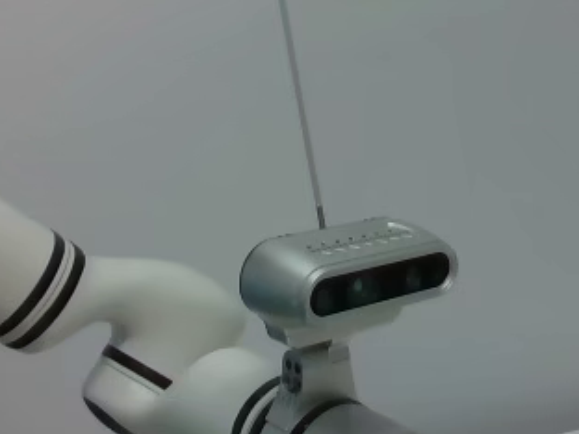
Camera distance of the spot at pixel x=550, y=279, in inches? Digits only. 36.5
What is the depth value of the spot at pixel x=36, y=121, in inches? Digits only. 34.0
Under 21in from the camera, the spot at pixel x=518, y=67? No
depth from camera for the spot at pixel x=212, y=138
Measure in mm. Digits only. 880
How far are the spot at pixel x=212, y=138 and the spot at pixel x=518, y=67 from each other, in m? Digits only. 0.255
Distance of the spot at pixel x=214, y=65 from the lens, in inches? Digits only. 34.4
